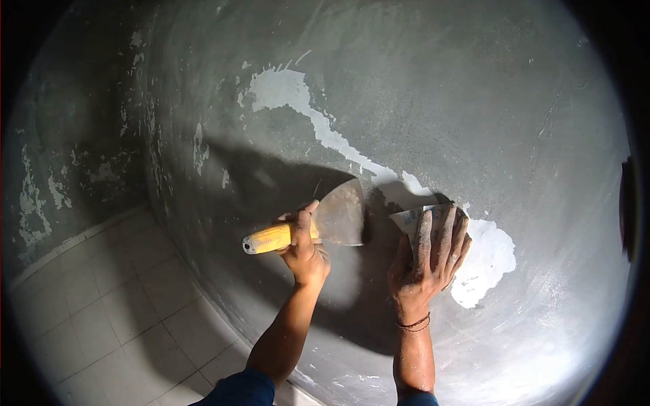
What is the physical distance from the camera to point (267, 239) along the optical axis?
0.27 m

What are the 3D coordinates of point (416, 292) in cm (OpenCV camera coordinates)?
(12.3, 10.3, 22.4)

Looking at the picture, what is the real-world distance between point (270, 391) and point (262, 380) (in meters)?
0.03

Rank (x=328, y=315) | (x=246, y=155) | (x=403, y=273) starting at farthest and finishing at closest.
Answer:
(x=328, y=315) → (x=246, y=155) → (x=403, y=273)

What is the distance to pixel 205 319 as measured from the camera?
1073mm

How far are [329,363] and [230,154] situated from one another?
700 millimetres

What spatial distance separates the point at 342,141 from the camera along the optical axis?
0.910ft

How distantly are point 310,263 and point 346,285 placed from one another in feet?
0.46

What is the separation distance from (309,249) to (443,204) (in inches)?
7.19

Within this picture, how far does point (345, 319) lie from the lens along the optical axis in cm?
41.3

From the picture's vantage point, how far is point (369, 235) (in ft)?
0.98

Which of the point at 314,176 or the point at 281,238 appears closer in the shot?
the point at 281,238

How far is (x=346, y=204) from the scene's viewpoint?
28.6cm

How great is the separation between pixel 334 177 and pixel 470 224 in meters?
0.20

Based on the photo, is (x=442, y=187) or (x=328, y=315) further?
(x=328, y=315)

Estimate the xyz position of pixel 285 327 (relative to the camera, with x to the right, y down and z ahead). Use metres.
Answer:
(-0.048, 0.182, 0.280)

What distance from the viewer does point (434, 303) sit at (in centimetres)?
27.3

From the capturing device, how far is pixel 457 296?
0.25 metres

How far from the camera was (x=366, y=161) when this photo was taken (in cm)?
26.8

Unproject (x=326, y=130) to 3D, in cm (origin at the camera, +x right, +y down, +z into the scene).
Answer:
(1.4, -11.2, 28.5)

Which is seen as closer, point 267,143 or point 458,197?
point 458,197

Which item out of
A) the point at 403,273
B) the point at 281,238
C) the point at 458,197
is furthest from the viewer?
the point at 281,238

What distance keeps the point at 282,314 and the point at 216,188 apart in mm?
397
